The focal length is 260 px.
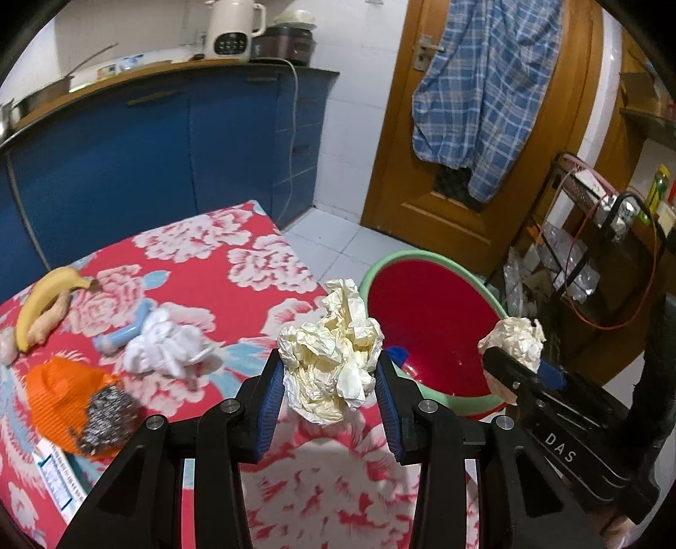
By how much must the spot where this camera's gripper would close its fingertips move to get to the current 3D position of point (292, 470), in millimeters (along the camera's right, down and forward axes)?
(-29, 97, 25)

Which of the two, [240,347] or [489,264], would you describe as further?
[489,264]

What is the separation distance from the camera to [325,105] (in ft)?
3.359

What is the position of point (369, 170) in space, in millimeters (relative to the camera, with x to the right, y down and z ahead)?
(183, -588, 1192)

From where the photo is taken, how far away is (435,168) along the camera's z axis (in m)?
1.013

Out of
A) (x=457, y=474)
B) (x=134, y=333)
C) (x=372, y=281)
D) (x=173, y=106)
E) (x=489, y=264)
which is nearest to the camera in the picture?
(x=457, y=474)

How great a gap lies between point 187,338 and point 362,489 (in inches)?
6.76

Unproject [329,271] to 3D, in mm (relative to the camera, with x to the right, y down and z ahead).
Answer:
(-12, -74, 1122)

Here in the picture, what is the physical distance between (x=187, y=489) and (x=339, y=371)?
158 millimetres

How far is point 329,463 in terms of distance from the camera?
0.163 m

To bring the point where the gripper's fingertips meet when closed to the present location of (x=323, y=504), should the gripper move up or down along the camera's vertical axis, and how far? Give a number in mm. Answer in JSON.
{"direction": "down", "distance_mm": 119}

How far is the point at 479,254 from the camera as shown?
117.3 cm

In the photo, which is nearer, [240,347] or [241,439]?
[241,439]

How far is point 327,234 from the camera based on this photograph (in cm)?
130.1

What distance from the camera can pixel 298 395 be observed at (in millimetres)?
108

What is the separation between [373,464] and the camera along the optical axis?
0.165 metres

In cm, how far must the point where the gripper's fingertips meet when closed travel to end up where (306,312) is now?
13.1

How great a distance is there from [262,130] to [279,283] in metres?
0.754

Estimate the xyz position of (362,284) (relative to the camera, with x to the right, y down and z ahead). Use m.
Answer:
(0.037, -0.005, 0.316)

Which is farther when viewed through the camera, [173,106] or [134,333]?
[173,106]

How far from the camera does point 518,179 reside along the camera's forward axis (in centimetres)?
84.2

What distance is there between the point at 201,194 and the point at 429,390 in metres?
0.766

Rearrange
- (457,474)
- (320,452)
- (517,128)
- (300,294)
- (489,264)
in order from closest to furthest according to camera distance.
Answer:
(457,474), (320,452), (300,294), (517,128), (489,264)

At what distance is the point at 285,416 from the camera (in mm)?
185

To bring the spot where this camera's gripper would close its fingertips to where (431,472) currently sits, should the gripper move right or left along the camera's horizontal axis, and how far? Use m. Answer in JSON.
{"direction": "right", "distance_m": 0.024}

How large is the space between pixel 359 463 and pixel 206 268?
25.7 cm

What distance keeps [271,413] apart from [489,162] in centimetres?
111.3
